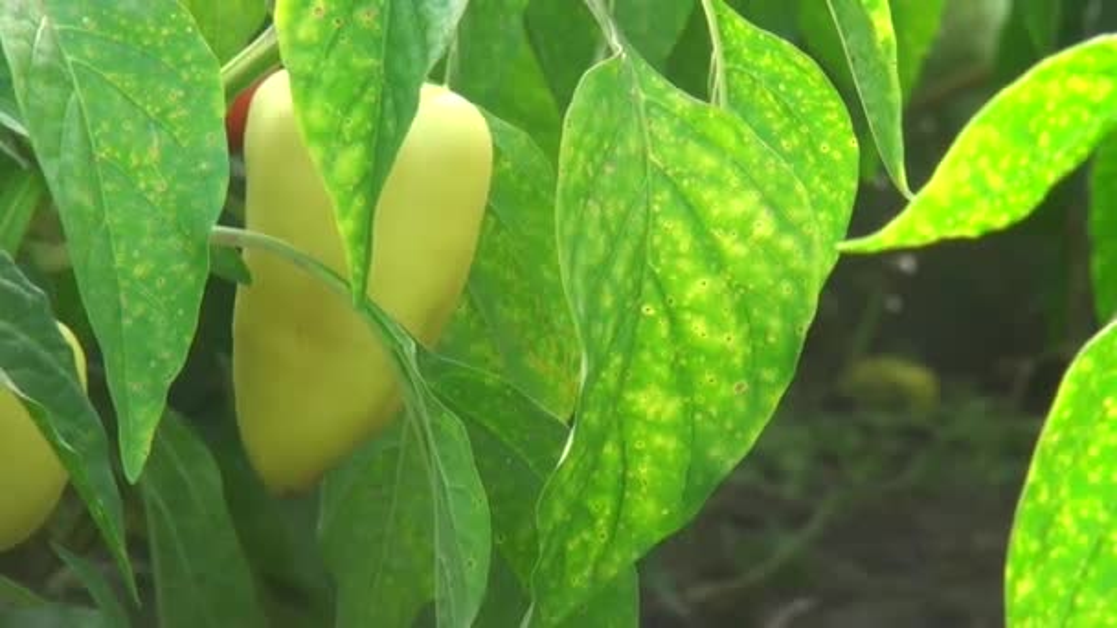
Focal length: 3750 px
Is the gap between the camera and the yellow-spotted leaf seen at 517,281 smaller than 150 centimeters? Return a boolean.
True
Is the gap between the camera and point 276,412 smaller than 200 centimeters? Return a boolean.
True
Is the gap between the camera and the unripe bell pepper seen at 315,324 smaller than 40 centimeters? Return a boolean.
False
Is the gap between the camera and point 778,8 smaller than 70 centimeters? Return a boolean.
False
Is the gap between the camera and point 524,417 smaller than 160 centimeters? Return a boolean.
True
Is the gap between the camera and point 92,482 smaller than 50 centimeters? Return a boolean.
False
